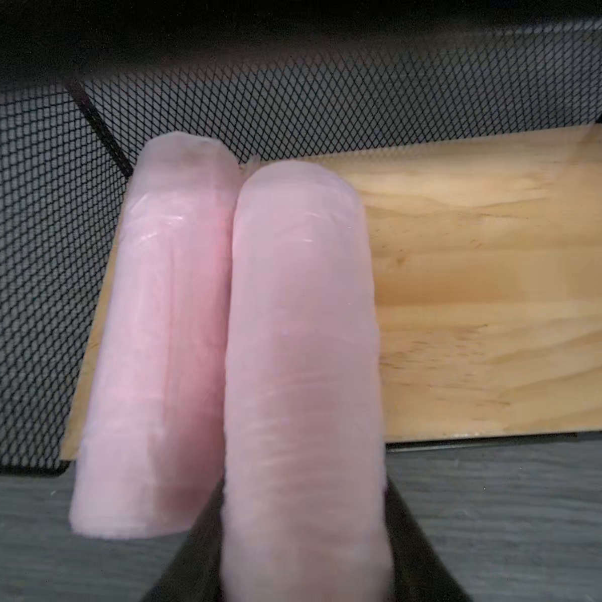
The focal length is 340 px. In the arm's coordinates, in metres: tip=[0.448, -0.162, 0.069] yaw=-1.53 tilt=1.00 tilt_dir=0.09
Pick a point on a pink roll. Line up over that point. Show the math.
Pink roll: at (150, 452)
Where the gripper would land: (299, 479)
Offset right in the image ≈ -0.039 m
Offset up in the image ≈ 0.006 m
Image right, in the arm's axes = (cos(yaw), sin(yaw)) = (cos(-1.53), sin(-1.53)) = (0.041, -0.999)
Image up, in the arm's axes = (-sin(yaw), cos(yaw)) = (0.999, 0.041)
Move = offset right × image right + offset up × image up = -0.039 × (0.041, -0.999) + 0.006 × (0.999, 0.041) = (0.004, 0.039) m
Target = tip + move = (0.448, -0.162) + (0.004, 0.039) = (0.452, -0.123) m
Distance to move = √(0.004² + 0.039²) = 0.039 m
Lined up already (within 0.02 m)? 0.039 ≥ 0.02, so no
